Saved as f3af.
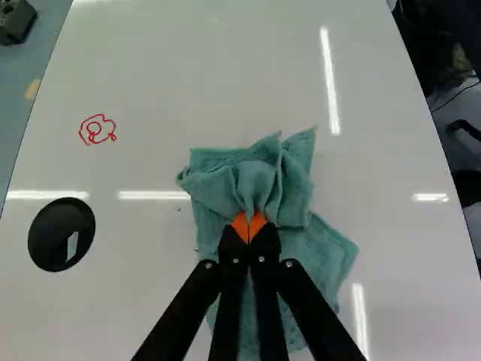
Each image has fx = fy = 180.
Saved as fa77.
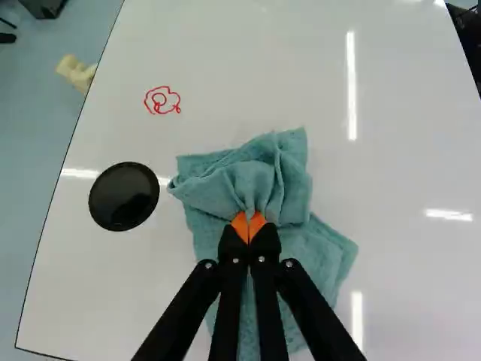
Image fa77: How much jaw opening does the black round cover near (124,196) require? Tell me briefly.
9.1 cm, roughly.
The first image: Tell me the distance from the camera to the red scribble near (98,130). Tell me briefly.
Depth: 25.1 cm.
